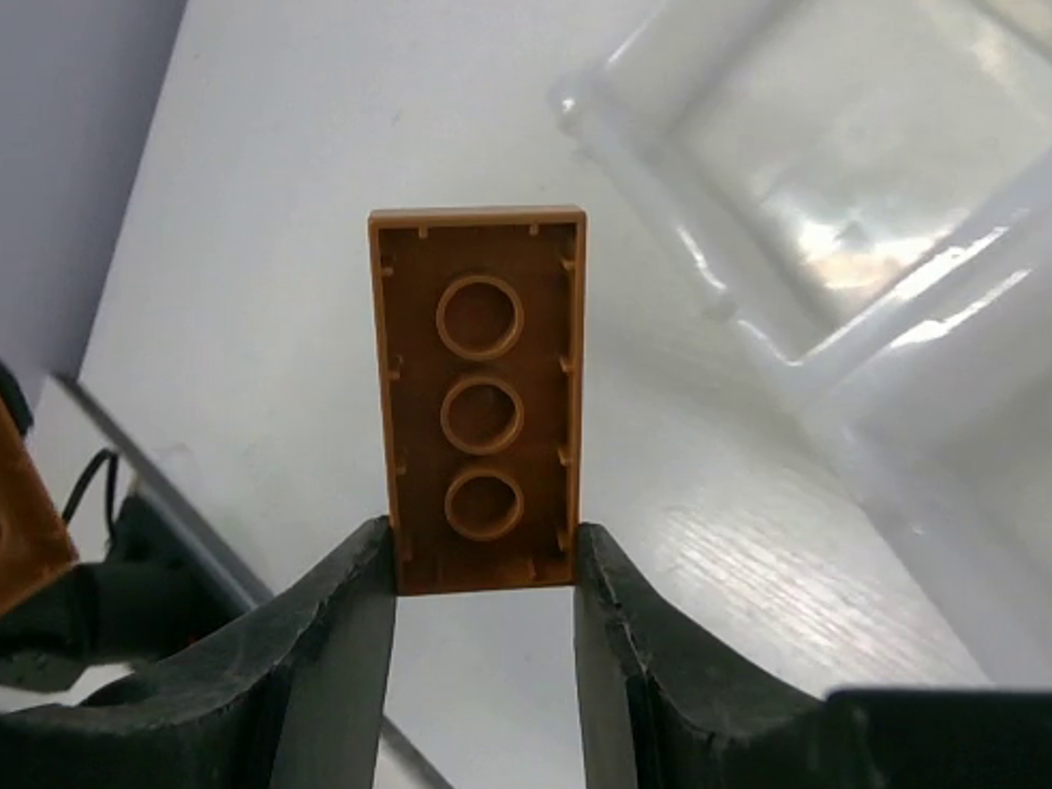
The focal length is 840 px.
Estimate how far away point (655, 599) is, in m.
0.105
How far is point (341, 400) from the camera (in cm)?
46.0
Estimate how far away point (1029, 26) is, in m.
0.244
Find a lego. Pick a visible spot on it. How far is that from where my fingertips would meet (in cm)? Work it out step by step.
Where the fingertips would meet: at (484, 542), depth ≈ 14.9 cm
Lego: at (477, 287), depth ≈ 12.4 cm
Ahead = object depth - fingertip depth = 12.4 - 14.9 = -2.5 cm
Right of the fingertips ≈ 0.0 cm
Down from the fingertips ≈ -4.1 cm
Total distance = √(ahead² + right² + down²) = √((-2.5)² + 0.0² + (-4.1)²) = 4.8 cm
